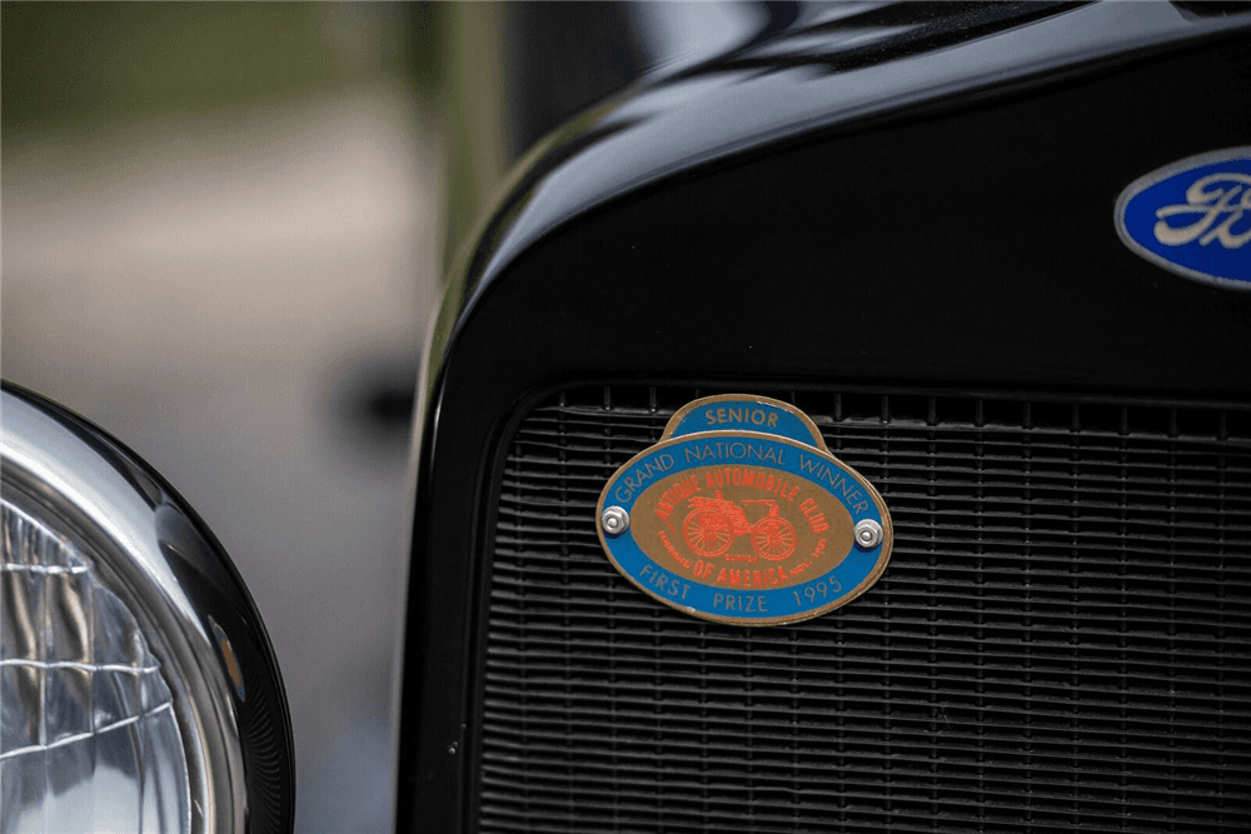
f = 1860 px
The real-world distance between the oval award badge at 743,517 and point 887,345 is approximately 62 mm.
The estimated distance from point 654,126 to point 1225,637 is 208 mm.
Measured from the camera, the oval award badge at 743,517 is 512 mm away.
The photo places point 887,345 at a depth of 493 mm.
